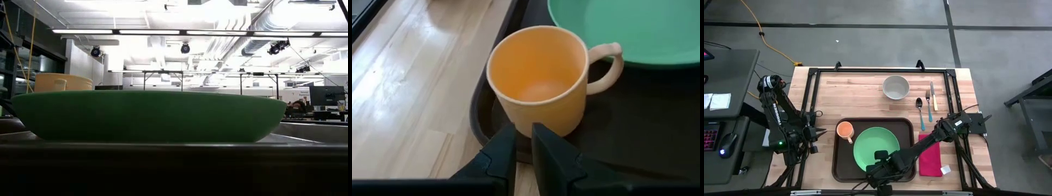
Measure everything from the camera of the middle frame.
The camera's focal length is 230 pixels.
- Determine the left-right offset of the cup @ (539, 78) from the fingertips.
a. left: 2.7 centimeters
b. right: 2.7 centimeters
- b
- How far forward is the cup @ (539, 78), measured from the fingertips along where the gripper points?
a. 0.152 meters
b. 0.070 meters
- a
